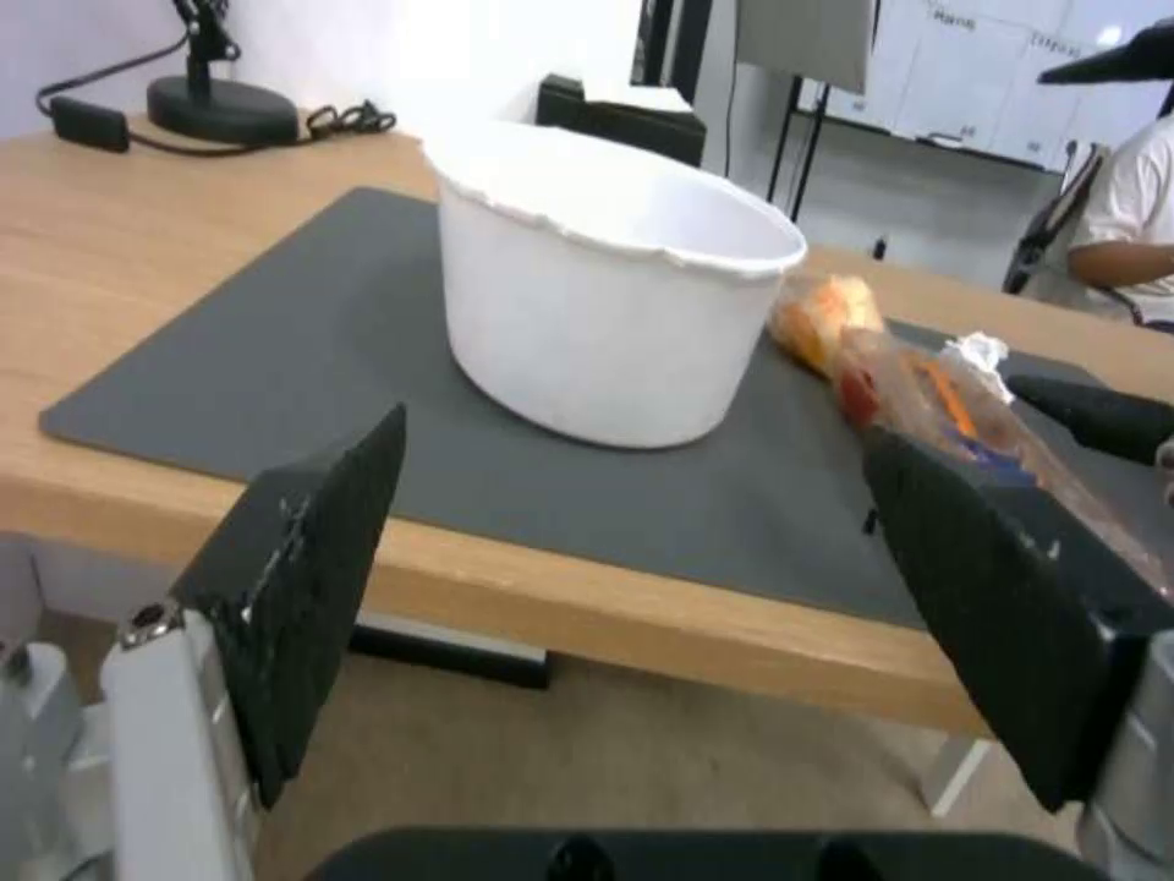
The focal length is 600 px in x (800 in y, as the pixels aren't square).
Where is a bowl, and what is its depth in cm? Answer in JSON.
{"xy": [612, 294], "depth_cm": 29.0}
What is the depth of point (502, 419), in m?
0.339
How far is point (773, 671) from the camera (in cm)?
26.1
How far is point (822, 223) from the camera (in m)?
2.924
